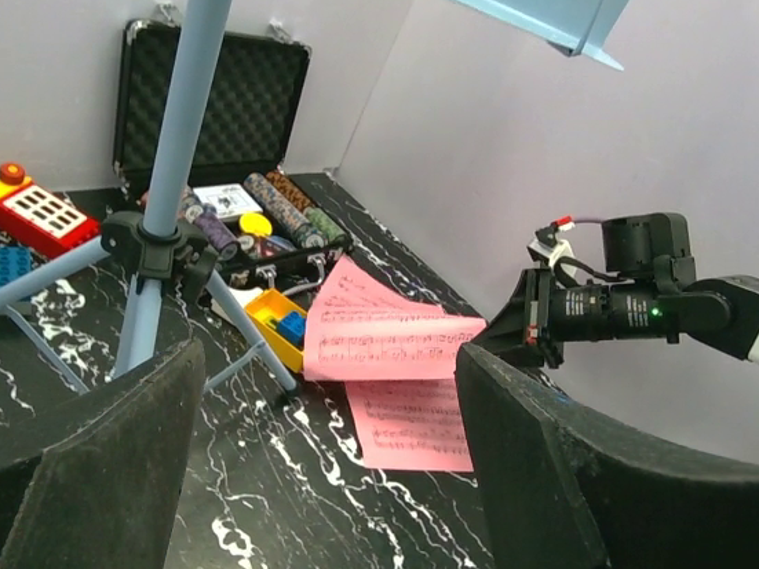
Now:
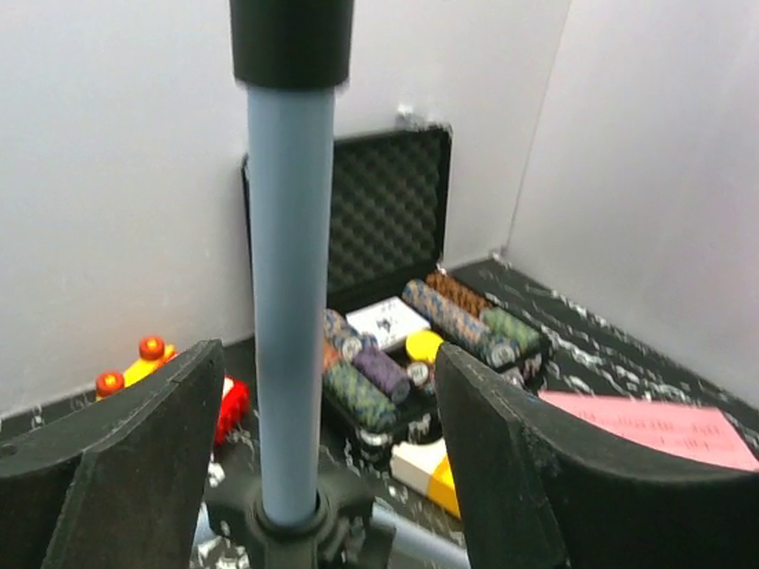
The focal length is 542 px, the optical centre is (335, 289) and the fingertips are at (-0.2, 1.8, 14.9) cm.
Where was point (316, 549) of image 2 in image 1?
[172, 252]
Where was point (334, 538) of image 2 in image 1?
[183, 250]
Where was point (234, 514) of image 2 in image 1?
[123, 228]
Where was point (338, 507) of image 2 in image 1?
[188, 236]
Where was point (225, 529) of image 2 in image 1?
[112, 243]
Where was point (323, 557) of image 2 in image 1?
[175, 258]
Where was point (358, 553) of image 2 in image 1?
[194, 263]
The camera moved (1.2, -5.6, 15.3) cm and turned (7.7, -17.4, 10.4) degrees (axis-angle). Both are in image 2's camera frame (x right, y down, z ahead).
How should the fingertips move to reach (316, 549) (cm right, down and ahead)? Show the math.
Match in image 1: (172, 252)
Lens distortion: small
With the camera's turn undone = (172, 252) rotated by (-7.7, 17.4, -10.4) degrees = (343, 339)
Disparity in y = 339 − 549 = -210 px
Pixels from centre = 339 − 289 = 50 px
Depth = (focal length × move down − pixels from centre × move ahead) / disparity = (542 × (-5.6) − 50 × 15.3) / (-210) = (-3035.2 − 765) / (-210) = -3800.2 / (-210) = 18.1 cm
Right of the camera = (x − centre x) × depth / focal length = (316 − 335) × 18.1 / 542 = -0.6 cm
Down from the camera = (y − centre y) × depth / focal length = (549 − 289) × 18.1 / 542 = 8.7 cm
Offset = (right, down, depth) − fingertips = (-0.6, 8.7, 18.1) − (-0.2, 1.8, 14.9) = (-0.4, 6.9, 3.2) cm
Between the fingers? no
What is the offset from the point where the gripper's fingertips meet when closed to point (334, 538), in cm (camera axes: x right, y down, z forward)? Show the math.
Match in image 1: (183, 250)
Lens distortion: small
With the camera's turn undone = (183, 250) rotated by (-7.7, 17.4, -10.4) degrees = (353, 336)
Disparity in y = 336 − 538 = -202 px
Pixels from centre = 336 − 289 = 47 px
Depth = (focal length × move down − pixels from centre × move ahead) / disparity = (542 × (-5.6) − 47 × 15.3) / (-202) = (-3035.2 − 719.1) / (-202) = -3754.3 / (-202) = 18.6 cm
Right of the camera = (x − centre x) × depth / focal length = (334 − 335) × 18.6 / 542 = 0.0 cm
Down from the camera = (y − centre y) × depth / focal length = (538 − 289) × 18.6 / 542 = 8.5 cm
Offset = (right, down, depth) − fingertips = (0.0, 8.5, 18.6) − (-0.2, 1.8, 14.9) = (0.2, 6.7, 3.7) cm
Between the fingers? no
